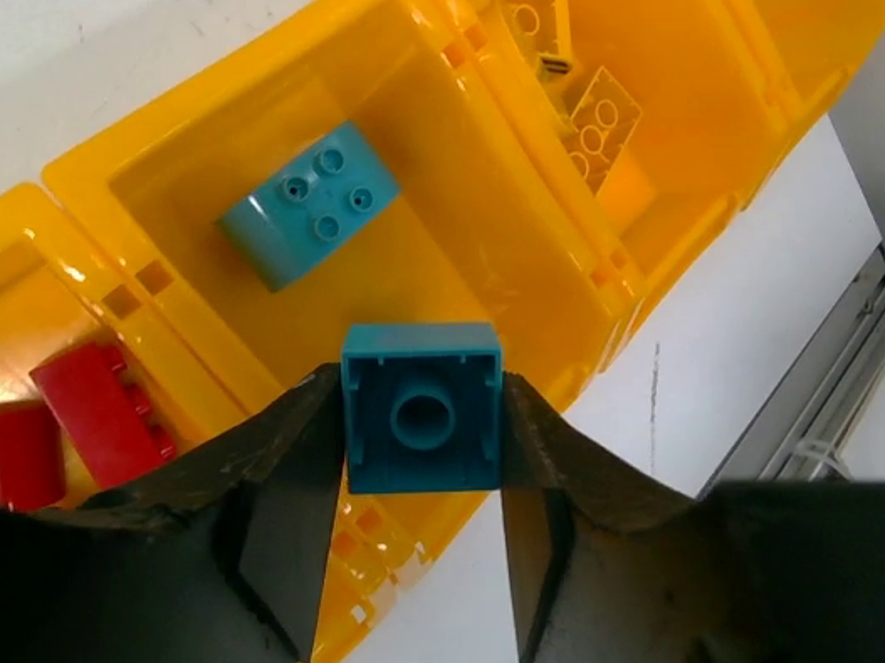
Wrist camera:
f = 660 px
If air were blown at the teal brick near [308, 205] from the outside inward toward the photo's middle, which way would the teal brick near [308, 205] be pushed, right or left?
right

Which of the teal brick near [308, 205] or the teal-blue brick near [420, 427] would a ball rolled straight from the camera at constant speed hit first, if aimed at each in turn?
the teal-blue brick

If both were identical tools, which would look smaller to this wrist camera, the teal brick near [308, 205] or the teal-blue brick near [420, 427]?
the teal brick

Should the operator aim the camera further right or left to frame the teal brick near [308, 205] in the middle?
left

